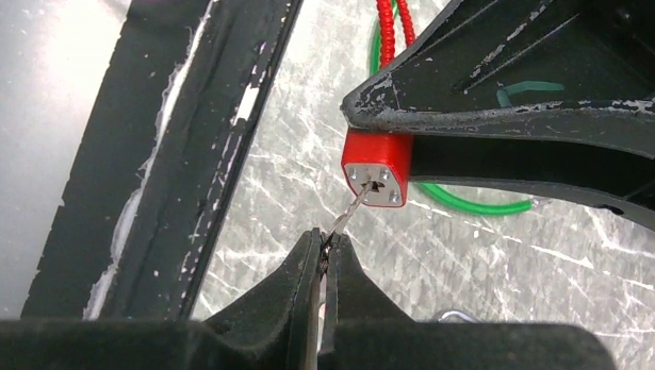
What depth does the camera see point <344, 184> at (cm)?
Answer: 44.2 cm.
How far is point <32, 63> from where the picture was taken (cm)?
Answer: 35.5 cm.
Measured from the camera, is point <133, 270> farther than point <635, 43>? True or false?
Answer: True.
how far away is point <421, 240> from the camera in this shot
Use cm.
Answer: 47.1 cm.
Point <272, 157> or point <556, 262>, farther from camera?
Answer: Point <556, 262>.
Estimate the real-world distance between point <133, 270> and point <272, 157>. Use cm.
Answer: 15.0 cm.
